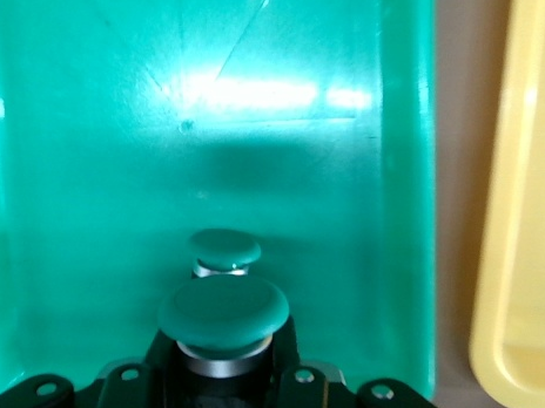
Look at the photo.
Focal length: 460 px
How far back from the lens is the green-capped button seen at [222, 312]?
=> ~5.4 in
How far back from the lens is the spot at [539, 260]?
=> ~10.3 in
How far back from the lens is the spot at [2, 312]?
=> ~10.0 in
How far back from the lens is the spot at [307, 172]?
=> ~9.9 in
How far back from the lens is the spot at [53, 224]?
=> ~9.9 in
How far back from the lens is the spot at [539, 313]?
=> ~10.4 in
